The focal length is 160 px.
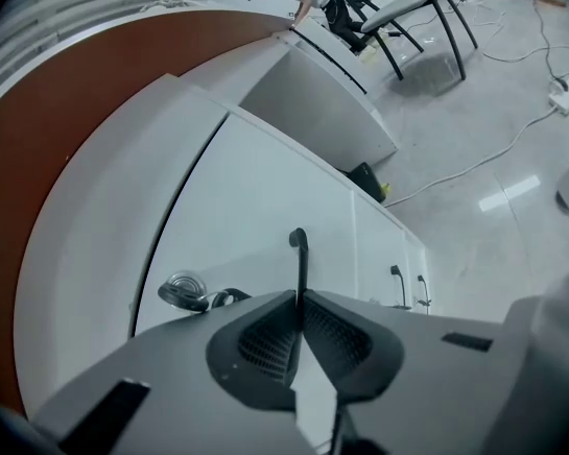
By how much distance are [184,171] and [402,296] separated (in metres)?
0.32

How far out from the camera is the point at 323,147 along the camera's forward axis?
2.249 feet

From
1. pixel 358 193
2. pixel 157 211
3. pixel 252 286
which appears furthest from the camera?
pixel 358 193

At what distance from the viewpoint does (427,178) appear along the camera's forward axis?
0.46 metres

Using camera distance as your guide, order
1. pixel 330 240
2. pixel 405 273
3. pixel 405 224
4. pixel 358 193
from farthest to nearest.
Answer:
pixel 405 224, pixel 405 273, pixel 358 193, pixel 330 240

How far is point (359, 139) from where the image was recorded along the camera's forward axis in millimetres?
606

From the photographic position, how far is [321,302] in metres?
0.09

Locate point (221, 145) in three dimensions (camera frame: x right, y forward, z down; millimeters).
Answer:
(-47, 104, -60)

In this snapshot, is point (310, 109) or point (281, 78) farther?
point (310, 109)

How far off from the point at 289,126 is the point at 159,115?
657mm

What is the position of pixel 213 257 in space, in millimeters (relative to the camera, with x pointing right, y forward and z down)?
(-39, 84, 17)

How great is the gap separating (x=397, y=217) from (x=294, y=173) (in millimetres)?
597

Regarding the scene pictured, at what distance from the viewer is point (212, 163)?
0.316 feet

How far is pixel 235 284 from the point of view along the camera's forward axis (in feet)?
0.28

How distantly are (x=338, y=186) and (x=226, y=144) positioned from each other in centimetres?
13.2

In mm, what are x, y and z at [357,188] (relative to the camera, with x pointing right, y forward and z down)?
(101, 202, -54)

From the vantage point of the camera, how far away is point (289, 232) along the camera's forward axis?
0.390 ft

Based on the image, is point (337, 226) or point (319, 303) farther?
point (337, 226)

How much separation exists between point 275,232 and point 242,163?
57 millimetres

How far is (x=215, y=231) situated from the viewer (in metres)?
0.09

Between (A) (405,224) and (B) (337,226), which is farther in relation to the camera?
(A) (405,224)

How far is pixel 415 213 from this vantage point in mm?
484

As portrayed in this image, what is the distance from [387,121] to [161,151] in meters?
1.05
